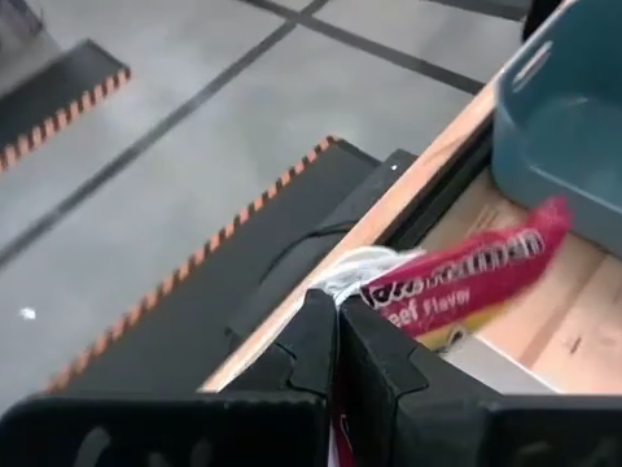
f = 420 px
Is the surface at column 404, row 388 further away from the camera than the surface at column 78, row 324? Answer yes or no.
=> No.
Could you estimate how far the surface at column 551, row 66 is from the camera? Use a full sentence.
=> From the viewpoint of this photo, the surface at column 551, row 66 is 0.30 m away.
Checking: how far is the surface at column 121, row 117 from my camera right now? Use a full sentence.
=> The picture puts the surface at column 121, row 117 at a depth of 1.76 m.
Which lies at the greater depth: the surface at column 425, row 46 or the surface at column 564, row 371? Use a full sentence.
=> As for the surface at column 425, row 46 and the surface at column 564, row 371, the farther away is the surface at column 425, row 46.
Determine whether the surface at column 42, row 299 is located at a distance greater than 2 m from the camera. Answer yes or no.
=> No.
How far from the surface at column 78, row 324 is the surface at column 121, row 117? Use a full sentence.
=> The Euclidean distance from the surface at column 121, row 117 to the surface at column 78, row 324 measures 0.93 m.
